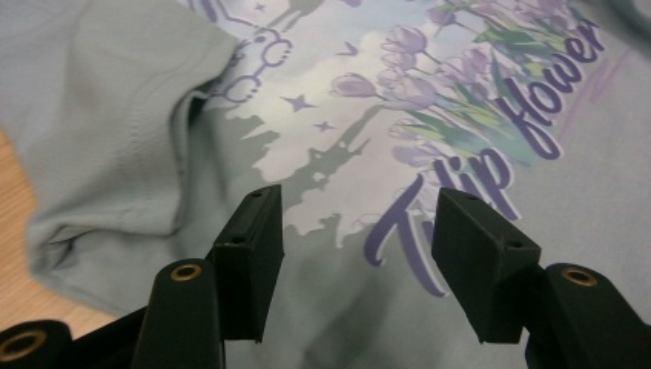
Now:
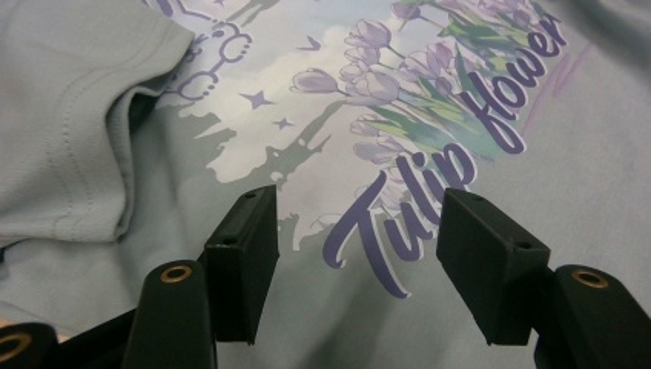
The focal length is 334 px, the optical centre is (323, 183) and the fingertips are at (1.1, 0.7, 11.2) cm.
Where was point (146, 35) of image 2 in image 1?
[196, 41]
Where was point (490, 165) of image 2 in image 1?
[526, 170]
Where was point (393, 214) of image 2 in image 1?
[431, 216]
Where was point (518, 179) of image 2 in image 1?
[554, 184]
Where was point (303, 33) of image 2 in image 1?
[341, 38]
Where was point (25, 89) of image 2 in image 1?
[95, 93]
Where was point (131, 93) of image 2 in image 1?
[189, 97]
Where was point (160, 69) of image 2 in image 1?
[211, 74]
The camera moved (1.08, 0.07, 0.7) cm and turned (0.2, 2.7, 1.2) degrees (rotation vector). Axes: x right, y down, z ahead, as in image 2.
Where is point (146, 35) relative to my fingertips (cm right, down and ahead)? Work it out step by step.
In image 1: (196, 41)
Lens distortion: small
Without the rotation = (196, 41) rotated by (-0.2, -2.7, -1.2) degrees = (175, 43)
Disparity in x = 175 − 146 = 29 px
Pixels from centre = 175 − 323 = -148 px
Depth = (focal length × move right − pixels from centre × move ahead) / disparity = (334 × 1.08 − (-148) × 0.7) / 29 = (360.72 − (-103.6)) / 29 = 464.32 / 29 = 16.0 cm
Right of the camera ≈ -8.6 cm
Down from the camera ≈ -7.2 cm
Offset = (right, down, depth) − fingertips = (-8.6, -7.2, 16.0) − (1.1, 0.7, 11.2) = (-9.7, -7.9, 4.8) cm
Between the fingers? no
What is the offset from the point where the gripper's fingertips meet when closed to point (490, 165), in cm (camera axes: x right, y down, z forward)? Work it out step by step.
In image 1: (526, 170)
Lens distortion: small
Without the rotation = (526, 170) rotated by (-0.2, -2.7, -1.2) degrees = (505, 168)
Disparity in x = 505 − 490 = 15 px
Pixels from centre = 505 − 323 = 182 px
Depth = (focal length × move right − pixels from centre × move ahead) / disparity = (334 × 1.08 − 182 × 0.7) / 15 = (360.72 − 127.4) / 15 = 233.32 / 15 = 15.6 cm
Right of the camera = (x − centre x) × depth / focal length = (490 − 323) × 15.6 / 334 = 7.8 cm
Down from the camera = (y − centre y) × depth / focal length = (165 − 183) × 15.6 / 334 = -0.8 cm
Offset = (right, down, depth) − fingertips = (7.8, -0.8, 15.6) − (1.1, 0.7, 11.2) = (6.7, -1.5, 4.4) cm
Between the fingers? no
